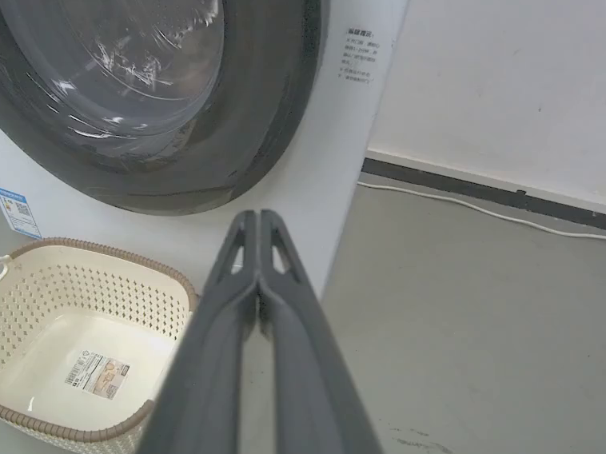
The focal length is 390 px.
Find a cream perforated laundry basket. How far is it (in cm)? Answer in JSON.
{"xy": [53, 353], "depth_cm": 60.2}
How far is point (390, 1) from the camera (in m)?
0.32
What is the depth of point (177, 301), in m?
0.57
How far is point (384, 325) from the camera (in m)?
0.68
